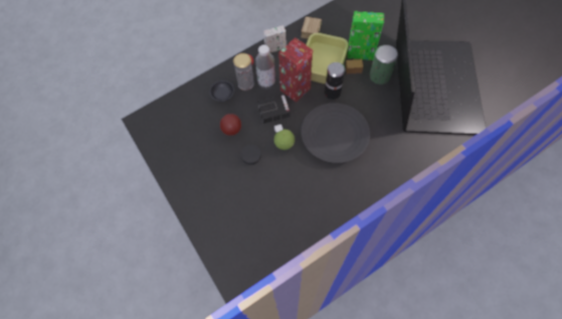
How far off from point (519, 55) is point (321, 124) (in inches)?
27.12

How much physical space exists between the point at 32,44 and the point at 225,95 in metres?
1.745

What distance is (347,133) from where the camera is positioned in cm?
135.1

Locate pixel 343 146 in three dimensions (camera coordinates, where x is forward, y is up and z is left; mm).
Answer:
(1332, 41, -186)

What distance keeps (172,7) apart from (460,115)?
6.142 ft

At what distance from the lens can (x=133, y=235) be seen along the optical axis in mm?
1975

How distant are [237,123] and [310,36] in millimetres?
409

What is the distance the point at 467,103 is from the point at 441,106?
7.9 cm

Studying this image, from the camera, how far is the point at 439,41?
147.7cm

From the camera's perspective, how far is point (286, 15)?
250.3 cm

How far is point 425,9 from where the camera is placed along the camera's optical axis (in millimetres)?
1553

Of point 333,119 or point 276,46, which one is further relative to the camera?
point 276,46

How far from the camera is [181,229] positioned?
6.510 ft

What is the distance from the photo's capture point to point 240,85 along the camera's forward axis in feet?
4.602

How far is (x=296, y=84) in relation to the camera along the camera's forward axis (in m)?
1.312

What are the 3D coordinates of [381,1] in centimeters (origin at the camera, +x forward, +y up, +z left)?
(157.5, 57.1, -36.1)

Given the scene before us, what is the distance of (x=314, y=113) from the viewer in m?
1.368

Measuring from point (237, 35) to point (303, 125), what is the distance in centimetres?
129.8

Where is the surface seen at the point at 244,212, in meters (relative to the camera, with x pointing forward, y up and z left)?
(1.255, -0.152, 0.106)
